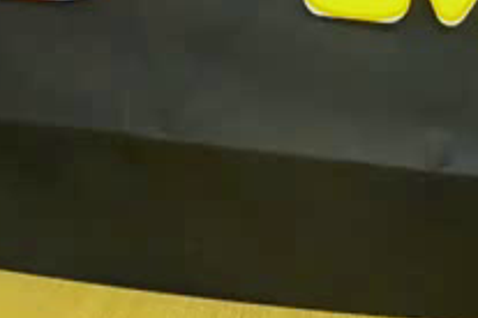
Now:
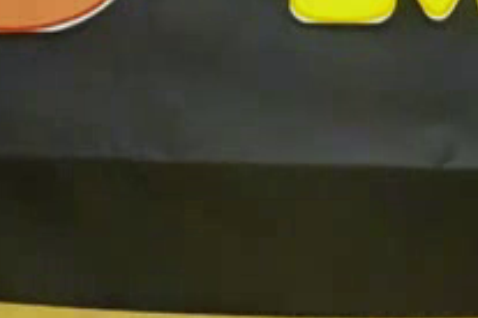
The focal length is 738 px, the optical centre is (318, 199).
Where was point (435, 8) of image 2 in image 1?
[448, 13]
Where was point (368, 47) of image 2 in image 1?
[378, 45]
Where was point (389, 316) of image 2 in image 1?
[368, 313]
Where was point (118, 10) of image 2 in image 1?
out of view
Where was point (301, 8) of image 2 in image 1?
[315, 0]
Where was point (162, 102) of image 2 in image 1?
[167, 82]
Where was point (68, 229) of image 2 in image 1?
[58, 201]
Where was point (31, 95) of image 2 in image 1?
[35, 64]
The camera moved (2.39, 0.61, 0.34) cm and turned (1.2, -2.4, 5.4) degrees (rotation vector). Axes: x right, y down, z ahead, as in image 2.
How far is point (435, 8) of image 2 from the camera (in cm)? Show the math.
Match in image 1: (448, 13)
Lens distortion: too large to triangulate
Depth ≈ 71.8 cm
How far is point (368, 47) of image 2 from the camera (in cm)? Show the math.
Match in image 1: (378, 45)
Lens distortion: too large to triangulate
Depth ≈ 71.8 cm
